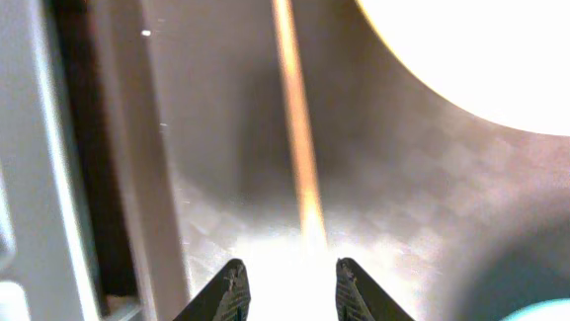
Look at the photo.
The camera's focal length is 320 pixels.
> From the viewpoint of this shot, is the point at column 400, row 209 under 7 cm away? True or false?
false
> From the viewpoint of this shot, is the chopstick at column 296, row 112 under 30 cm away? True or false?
true
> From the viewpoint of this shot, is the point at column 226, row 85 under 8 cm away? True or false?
false
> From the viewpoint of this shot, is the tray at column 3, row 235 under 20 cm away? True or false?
true
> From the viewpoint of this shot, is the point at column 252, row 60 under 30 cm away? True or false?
true
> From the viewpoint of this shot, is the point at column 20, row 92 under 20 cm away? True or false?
true
